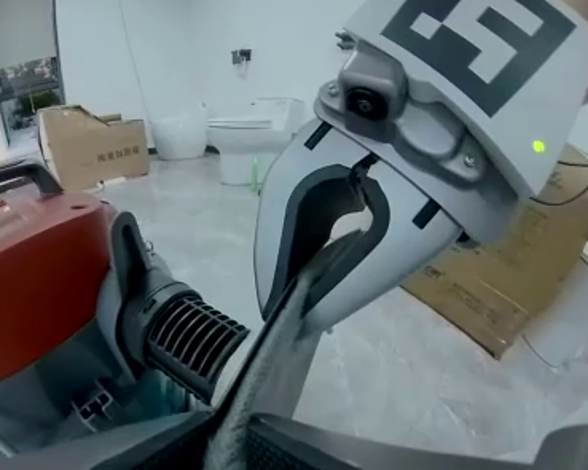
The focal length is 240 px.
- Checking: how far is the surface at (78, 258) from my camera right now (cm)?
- about 10.5 cm
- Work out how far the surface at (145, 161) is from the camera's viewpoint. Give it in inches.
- about 75.7 in
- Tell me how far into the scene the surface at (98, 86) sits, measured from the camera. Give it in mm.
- about 2158 mm
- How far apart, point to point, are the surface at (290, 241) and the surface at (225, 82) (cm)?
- about 316.5 cm
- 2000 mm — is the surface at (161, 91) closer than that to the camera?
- no
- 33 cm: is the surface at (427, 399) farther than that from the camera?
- yes
